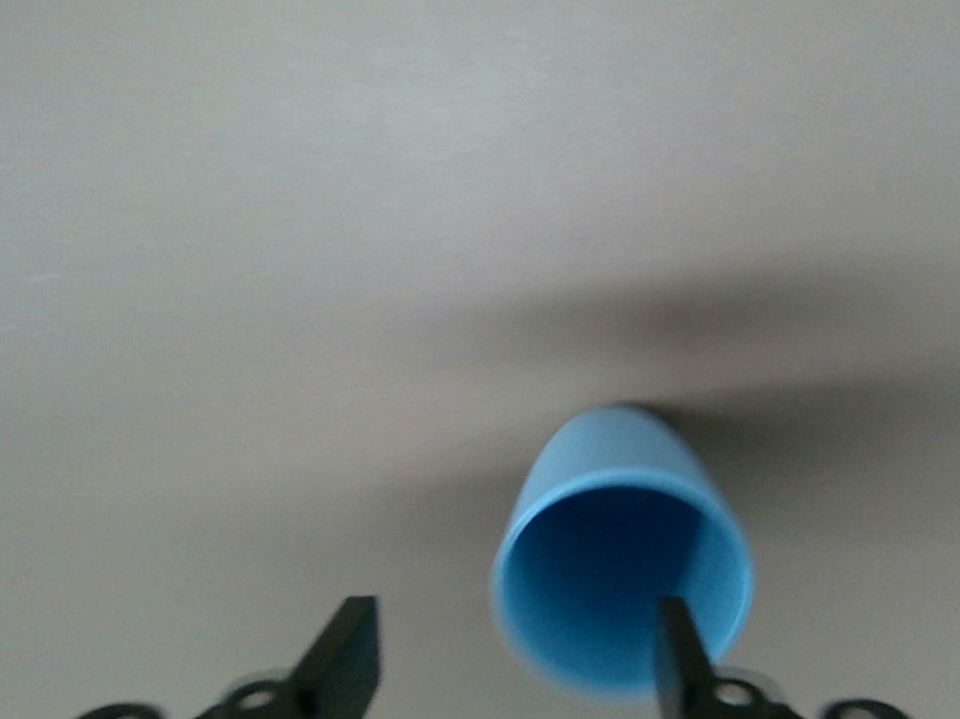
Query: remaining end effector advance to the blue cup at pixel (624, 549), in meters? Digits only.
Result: 0.114
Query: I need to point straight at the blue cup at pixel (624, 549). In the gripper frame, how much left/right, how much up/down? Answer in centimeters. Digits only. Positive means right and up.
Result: [3.9, -2.2]
